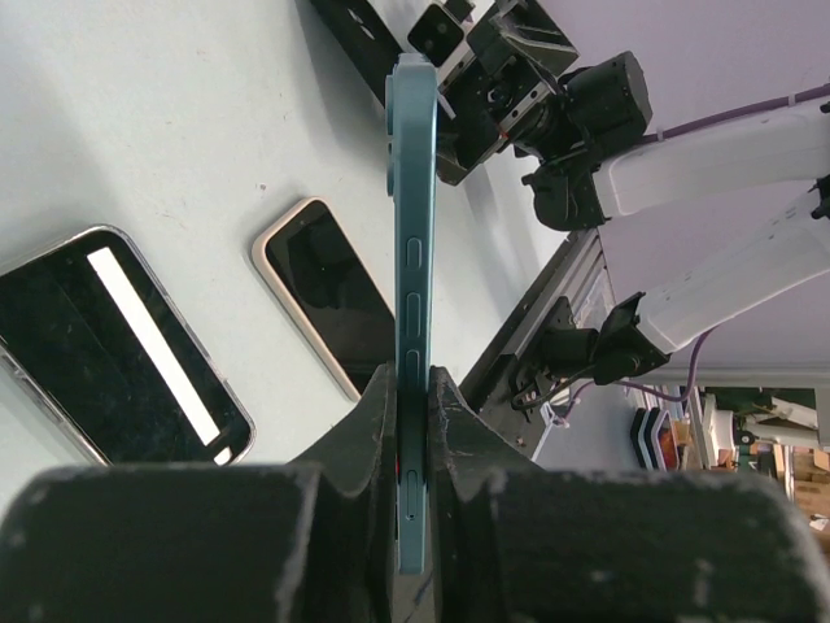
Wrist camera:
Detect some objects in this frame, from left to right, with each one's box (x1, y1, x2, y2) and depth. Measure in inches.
- black smartphone: [0, 226, 254, 465], 9.5 in
- black smartphone: [252, 197, 396, 400], 13.7 in

